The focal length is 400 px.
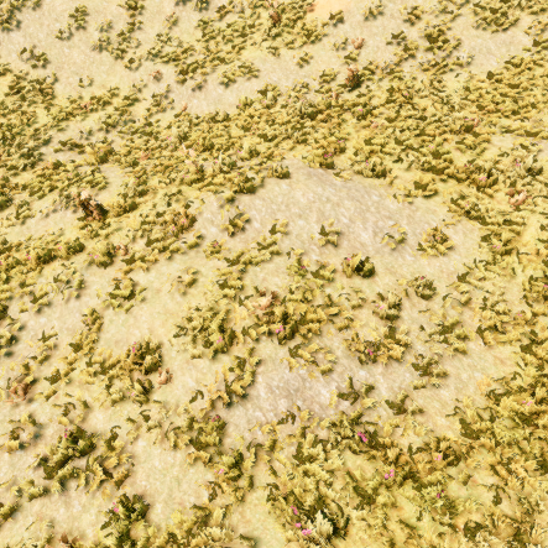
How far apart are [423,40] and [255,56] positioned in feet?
18.8

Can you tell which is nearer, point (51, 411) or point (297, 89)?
point (51, 411)

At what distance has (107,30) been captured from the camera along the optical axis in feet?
51.6

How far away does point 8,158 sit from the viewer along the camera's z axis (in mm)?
12239

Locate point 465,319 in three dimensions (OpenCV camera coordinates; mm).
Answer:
(3816, 982, 8336)

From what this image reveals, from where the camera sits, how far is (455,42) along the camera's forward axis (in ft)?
48.1

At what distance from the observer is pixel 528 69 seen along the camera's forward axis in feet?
46.1

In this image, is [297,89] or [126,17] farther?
[126,17]

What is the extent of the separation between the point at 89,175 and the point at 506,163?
1126 cm

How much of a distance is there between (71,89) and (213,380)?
44.1 feet

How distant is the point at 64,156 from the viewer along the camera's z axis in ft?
41.8

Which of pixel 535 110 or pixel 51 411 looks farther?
pixel 535 110

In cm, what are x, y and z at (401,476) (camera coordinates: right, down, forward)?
(185, 300, 572)

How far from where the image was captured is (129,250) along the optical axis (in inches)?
348

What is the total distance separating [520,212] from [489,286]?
2454 millimetres

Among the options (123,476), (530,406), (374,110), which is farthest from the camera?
(374,110)

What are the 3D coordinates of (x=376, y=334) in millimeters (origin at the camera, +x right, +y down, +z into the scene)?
(1923, 1201, 7692)

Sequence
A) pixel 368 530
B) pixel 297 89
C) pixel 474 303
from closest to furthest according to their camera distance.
1. pixel 368 530
2. pixel 474 303
3. pixel 297 89

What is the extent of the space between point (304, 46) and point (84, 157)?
8734 millimetres

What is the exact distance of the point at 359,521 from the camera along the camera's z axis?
17.8ft

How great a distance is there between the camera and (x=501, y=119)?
42.0ft

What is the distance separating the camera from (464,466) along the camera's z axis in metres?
6.17

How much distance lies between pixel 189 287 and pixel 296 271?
7.39 feet
